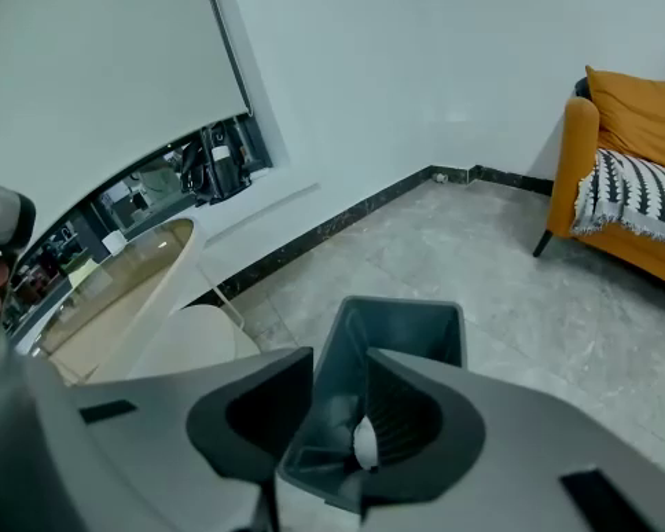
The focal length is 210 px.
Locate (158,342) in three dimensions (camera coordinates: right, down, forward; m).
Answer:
(-0.506, 0.232, 0.497)

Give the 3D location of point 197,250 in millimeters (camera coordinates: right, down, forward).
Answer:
(-206, -20, 287)

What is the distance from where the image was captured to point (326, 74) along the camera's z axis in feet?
2.111

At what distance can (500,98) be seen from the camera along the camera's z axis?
0.676 meters

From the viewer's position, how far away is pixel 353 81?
71.1 cm

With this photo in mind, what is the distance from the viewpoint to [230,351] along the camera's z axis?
42.3cm

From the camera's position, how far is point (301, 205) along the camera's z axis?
86.6 cm

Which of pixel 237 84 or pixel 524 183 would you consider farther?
pixel 524 183

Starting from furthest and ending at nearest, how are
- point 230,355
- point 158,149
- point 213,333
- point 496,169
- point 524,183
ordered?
point 496,169, point 524,183, point 158,149, point 213,333, point 230,355

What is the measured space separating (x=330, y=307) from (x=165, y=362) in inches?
20.05

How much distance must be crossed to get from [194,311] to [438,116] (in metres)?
1.567

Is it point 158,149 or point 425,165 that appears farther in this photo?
point 425,165

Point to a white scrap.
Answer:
(364, 441)

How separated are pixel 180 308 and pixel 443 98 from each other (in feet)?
5.688

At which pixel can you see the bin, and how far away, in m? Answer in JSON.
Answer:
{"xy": [401, 331], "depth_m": 0.323}

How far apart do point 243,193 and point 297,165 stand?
0.238 metres

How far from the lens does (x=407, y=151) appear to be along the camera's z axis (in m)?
1.055

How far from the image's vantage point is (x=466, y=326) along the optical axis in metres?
0.498

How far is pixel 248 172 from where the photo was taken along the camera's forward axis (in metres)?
0.755
